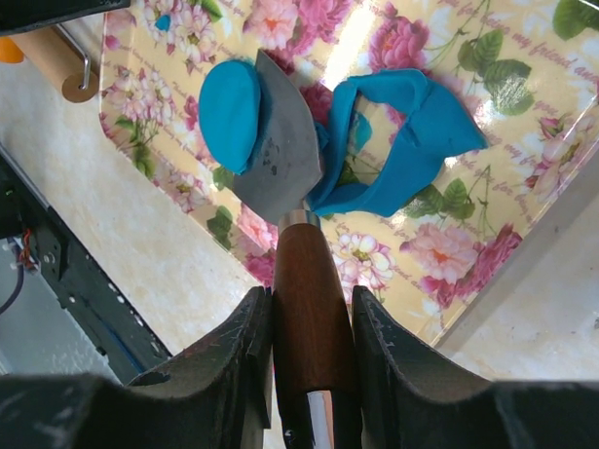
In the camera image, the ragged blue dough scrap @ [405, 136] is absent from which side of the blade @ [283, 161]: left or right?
left

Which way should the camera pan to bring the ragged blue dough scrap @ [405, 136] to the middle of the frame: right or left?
right

